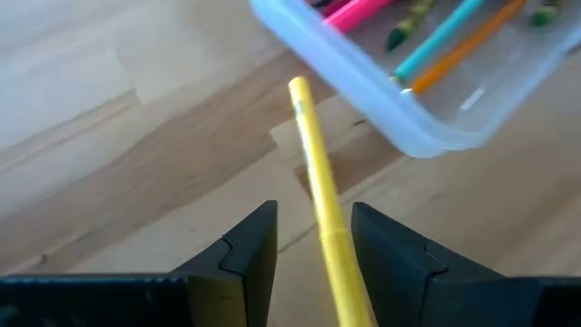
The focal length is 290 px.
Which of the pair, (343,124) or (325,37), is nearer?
(325,37)

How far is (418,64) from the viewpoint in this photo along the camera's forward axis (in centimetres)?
14.4

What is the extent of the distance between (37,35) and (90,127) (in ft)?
0.22

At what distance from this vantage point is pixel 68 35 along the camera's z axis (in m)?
0.16

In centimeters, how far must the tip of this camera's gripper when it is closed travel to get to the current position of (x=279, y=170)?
3.8

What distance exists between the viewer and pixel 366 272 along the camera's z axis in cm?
9.1

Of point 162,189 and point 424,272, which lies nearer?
point 424,272

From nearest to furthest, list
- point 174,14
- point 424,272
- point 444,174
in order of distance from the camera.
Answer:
point 424,272 → point 444,174 → point 174,14

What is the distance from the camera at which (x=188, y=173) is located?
138 mm

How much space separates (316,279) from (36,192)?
13.4cm

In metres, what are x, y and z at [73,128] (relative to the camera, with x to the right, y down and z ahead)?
(-0.108, -0.018, 0.144)

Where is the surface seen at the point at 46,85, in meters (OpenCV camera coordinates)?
(-0.128, -0.042, 0.151)

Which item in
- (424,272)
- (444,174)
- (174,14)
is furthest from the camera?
(174,14)

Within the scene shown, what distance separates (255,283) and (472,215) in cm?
11.2

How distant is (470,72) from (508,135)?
0.04m

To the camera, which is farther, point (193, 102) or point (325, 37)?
point (193, 102)

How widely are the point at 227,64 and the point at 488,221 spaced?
149 mm

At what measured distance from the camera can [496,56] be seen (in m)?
0.16

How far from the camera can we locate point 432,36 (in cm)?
14.7

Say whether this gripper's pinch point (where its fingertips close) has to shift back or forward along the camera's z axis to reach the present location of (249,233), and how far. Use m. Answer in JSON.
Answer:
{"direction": "back", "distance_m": 0.034}

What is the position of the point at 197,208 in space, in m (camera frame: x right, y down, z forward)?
(-0.043, 0.019, 0.133)

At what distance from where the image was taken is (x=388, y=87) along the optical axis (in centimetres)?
11.5

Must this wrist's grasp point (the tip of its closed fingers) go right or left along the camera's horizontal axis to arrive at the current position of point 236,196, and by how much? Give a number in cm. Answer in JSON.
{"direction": "left", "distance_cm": 3.6}

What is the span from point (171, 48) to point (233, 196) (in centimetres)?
9.0

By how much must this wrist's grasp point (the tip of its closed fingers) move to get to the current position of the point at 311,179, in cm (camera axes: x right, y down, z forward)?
(-0.2, -1.3, 2.1)

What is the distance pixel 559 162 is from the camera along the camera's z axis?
0.14 meters

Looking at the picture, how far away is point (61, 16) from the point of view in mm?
165
